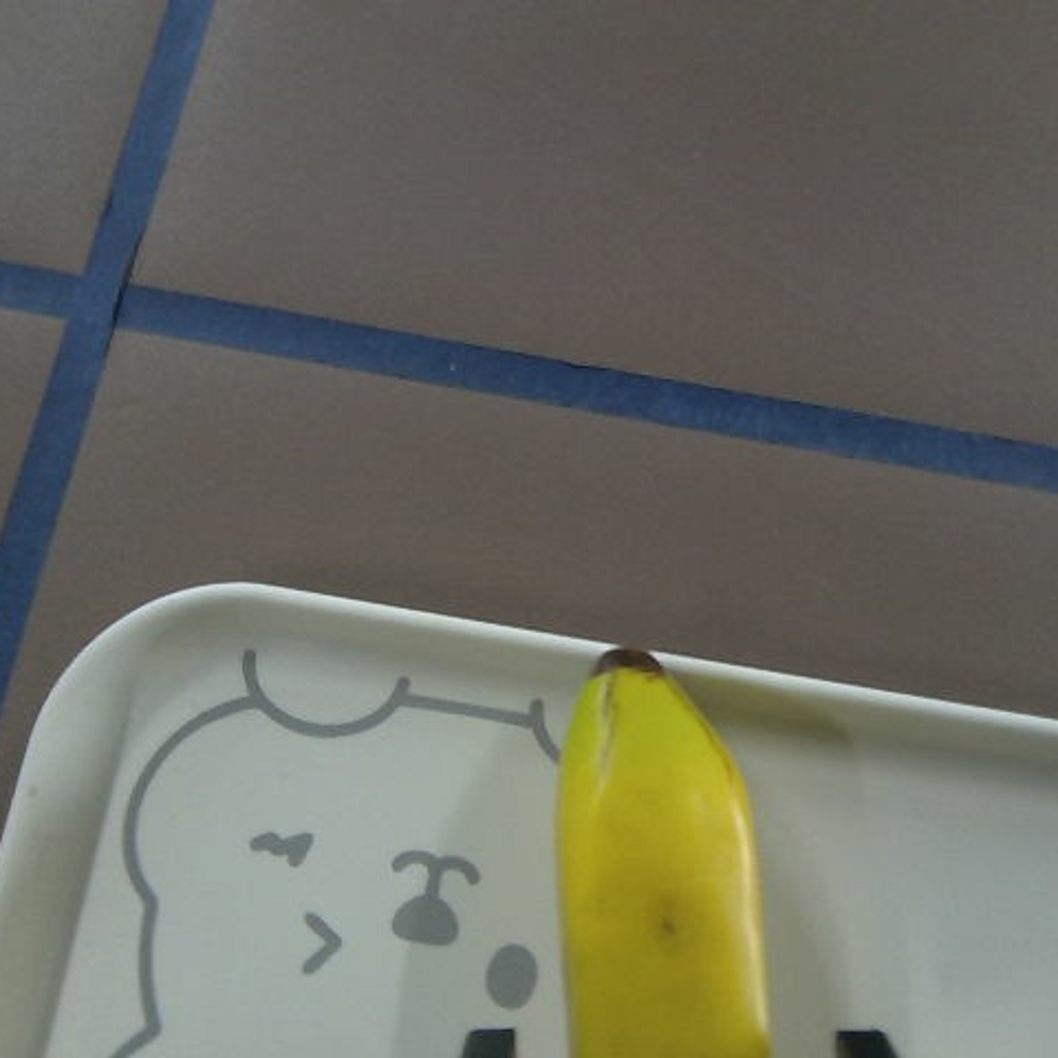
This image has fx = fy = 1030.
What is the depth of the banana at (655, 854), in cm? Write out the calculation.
Actual size: about 3.0 cm
Edge pixels: (559, 860), (753, 849)
Size in the image = sqrt((753 - 559)^2 + (860 - 849)^2) = 194 px
Distance from the camera = focal length * actual size / size in the image = 1030 * 3.0 / 194 = 15.9 cm
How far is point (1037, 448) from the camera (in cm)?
20.8
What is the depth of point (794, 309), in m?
0.213
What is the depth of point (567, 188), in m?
0.218
